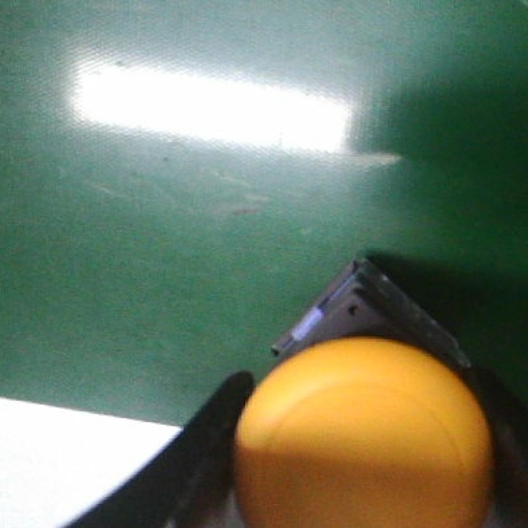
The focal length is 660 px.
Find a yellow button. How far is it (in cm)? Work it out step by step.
Pixel: (363, 457)
Opposite edges: (236, 458), (492, 458)
Apparent span = 492 − 236 = 256 px
Actual span ≈ 3.5 cm
Distance = focal length × actual span / apparent span = 660 × 3.5 / 256 = 9.0 cm
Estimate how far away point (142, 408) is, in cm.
18.0
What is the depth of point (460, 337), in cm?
16.7
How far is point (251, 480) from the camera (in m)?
0.089
